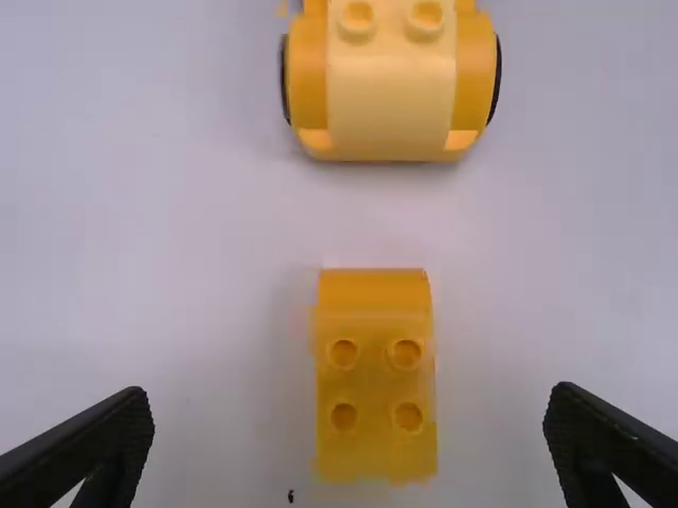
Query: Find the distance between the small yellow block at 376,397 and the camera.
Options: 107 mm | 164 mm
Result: 107 mm
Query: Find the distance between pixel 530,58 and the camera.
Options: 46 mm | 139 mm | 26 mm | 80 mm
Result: 139 mm
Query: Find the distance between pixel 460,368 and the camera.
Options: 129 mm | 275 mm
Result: 129 mm
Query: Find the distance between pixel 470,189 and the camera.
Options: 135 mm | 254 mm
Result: 135 mm
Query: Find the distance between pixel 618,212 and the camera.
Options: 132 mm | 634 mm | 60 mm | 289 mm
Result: 132 mm
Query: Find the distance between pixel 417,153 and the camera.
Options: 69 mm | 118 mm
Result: 118 mm
